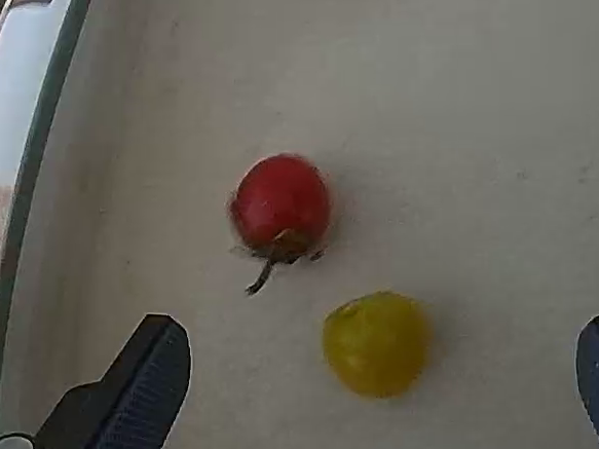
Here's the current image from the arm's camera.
Would the part of the white tray seen at (492, 100) be in the half of this photo touching the neighbouring image if the neighbour went on the left?
A: yes
B: no
B
If the robot was trying to centre the white tray seen at (492, 100), did its aim overshoot to the right?
A: yes
B: no
B
